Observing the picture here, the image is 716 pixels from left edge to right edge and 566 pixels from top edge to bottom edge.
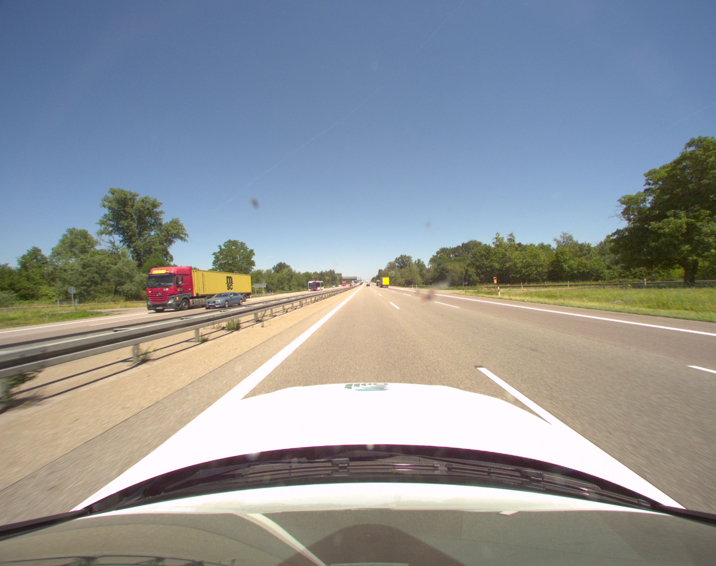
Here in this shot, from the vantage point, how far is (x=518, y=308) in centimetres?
1586

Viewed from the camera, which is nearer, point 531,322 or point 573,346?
point 573,346

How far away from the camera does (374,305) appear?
63.2 ft

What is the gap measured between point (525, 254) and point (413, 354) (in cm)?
7084

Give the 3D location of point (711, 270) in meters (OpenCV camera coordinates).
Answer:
(55.67, -1.70, 42.72)

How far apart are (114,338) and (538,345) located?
882 centimetres

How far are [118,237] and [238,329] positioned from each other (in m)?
97.1

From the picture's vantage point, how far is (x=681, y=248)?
2156cm

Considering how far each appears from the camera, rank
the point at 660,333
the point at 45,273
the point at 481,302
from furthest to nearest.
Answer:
1. the point at 45,273
2. the point at 481,302
3. the point at 660,333

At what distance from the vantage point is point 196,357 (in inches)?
230

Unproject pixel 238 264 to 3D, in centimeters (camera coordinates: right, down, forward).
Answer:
(-3718, -505, 7983)

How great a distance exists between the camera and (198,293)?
2569 cm

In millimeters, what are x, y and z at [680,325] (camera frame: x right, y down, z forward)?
(10680, 1453, 9023)

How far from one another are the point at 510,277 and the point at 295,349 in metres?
74.0

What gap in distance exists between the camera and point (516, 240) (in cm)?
6841

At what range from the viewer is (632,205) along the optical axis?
84.0ft

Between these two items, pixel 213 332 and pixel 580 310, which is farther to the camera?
pixel 580 310

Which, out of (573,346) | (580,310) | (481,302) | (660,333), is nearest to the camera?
(573,346)

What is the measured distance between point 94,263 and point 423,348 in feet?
239

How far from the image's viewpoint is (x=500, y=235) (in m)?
69.2

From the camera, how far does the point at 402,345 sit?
655cm

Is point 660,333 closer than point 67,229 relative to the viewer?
Yes

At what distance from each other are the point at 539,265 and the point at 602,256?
12.6m
